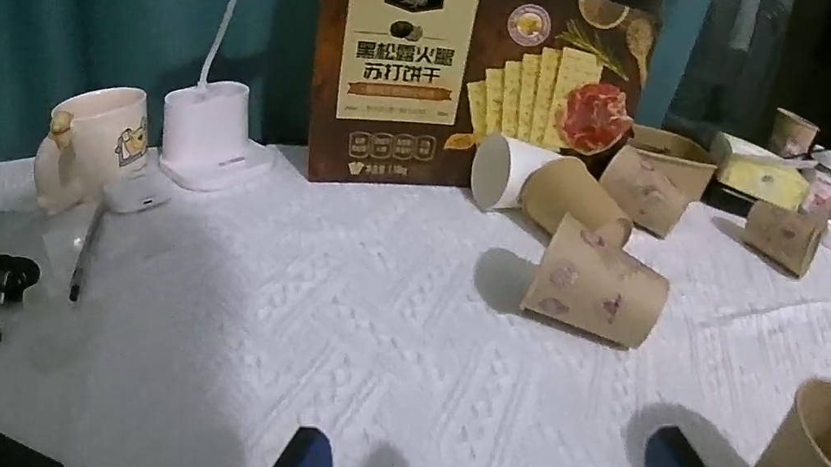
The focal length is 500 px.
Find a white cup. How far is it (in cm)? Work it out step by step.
Location: (502, 163)
Opposite edges: (500, 207), (522, 141)
Size in pixels = √((522 - 500)² + (207 - 141)²) = 70 px
Physical size ≈ 6.2 cm
Distance = focal length × physical size / size in pixels = 500 × 6.2 / 70 = 44.3 cm
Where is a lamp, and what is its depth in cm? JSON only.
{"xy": [208, 151], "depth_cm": 40.1}
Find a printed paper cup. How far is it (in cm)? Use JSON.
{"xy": [589, 284], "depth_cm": 30.3}
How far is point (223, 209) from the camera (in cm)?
37.0
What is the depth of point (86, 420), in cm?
18.9
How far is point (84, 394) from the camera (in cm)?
20.0
